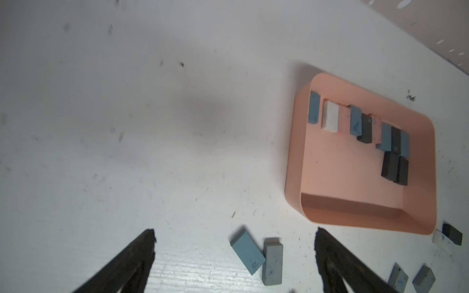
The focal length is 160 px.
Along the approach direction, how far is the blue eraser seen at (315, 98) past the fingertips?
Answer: 19.5 centimeters.
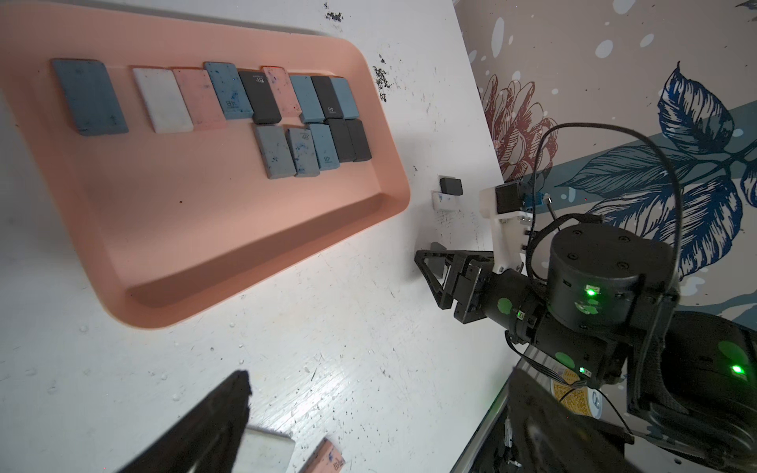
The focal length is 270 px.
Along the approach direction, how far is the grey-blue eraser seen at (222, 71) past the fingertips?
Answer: 20.3 centimeters.
